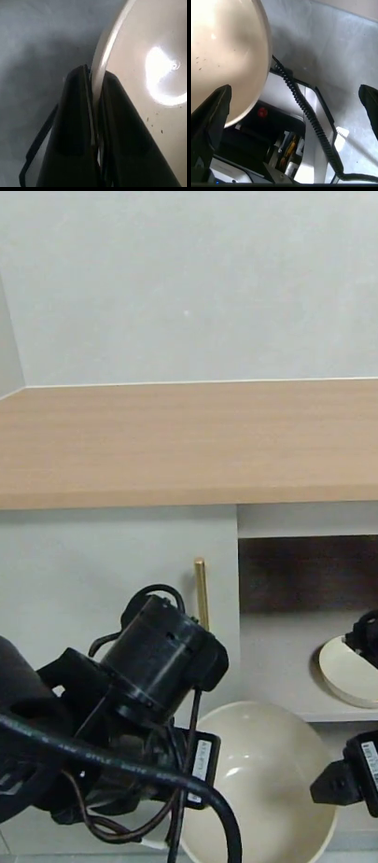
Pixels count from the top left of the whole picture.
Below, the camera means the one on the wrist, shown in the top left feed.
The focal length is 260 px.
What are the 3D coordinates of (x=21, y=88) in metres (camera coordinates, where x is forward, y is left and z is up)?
(0.678, 0.190, 0.014)

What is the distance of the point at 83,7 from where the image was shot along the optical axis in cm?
67.8

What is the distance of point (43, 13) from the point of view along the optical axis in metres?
0.66

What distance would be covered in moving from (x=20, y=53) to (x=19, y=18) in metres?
0.09

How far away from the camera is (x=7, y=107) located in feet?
2.22

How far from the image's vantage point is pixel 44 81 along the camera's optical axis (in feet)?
2.25

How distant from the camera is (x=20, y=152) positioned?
0.69 meters

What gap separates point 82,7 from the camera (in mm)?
678

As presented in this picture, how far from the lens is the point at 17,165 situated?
694mm

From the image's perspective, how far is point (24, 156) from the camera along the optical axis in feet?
2.28

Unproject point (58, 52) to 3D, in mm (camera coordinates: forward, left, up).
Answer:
(682, 93, 107)

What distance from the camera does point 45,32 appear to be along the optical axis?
671 millimetres

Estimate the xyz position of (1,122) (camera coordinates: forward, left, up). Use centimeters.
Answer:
(67.9, 24.3, -7.6)

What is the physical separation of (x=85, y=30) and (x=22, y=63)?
185mm
